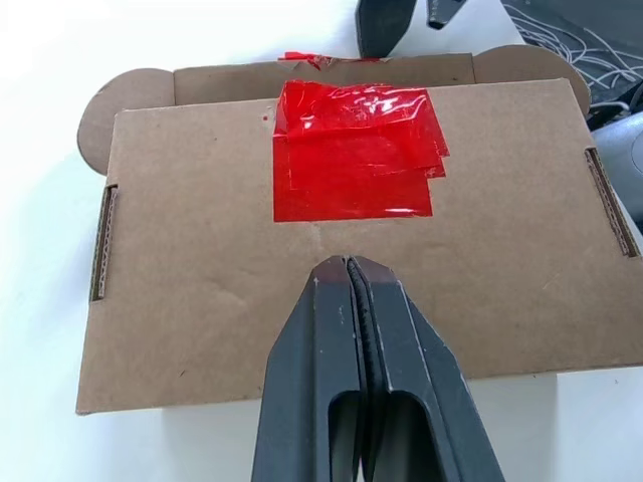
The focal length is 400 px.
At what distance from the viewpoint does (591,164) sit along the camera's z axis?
12.1 centimetres

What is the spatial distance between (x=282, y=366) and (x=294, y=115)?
3.34 inches

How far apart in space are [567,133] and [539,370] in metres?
0.077

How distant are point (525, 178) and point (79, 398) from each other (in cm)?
13.5

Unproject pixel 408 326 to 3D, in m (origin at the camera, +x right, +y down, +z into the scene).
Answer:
(0.015, 0.014, 0.066)

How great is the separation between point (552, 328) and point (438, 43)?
0.141m

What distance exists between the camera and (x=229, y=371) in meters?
0.095

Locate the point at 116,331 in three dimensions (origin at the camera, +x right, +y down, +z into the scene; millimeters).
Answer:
(-52, 23, 99)

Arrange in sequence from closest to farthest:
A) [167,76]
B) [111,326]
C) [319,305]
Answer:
1. [319,305]
2. [111,326]
3. [167,76]

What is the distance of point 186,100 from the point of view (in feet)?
0.552

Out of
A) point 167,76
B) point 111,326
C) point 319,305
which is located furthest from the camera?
point 167,76

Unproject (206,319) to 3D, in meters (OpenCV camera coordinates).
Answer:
(-0.028, 0.020, 0.099)

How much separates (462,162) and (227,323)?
0.082m

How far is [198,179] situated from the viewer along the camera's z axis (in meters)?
0.116

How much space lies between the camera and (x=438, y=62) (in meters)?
0.160

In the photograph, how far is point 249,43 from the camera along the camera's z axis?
193 mm

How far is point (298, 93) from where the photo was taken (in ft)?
0.421

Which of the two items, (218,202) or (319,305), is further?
(218,202)

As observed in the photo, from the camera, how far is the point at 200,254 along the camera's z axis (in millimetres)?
106

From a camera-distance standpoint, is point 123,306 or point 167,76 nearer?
point 123,306

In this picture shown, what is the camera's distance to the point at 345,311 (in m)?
0.069
